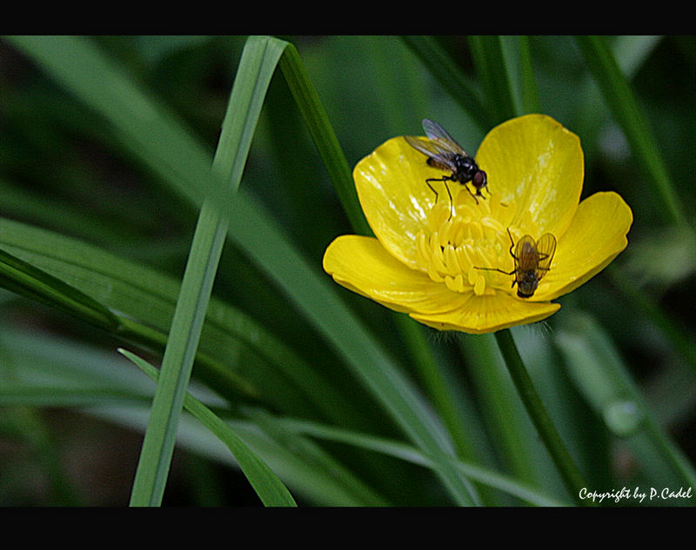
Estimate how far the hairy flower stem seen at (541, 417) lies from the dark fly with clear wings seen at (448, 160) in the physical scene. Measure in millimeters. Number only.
21
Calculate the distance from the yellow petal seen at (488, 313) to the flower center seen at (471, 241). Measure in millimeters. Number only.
7
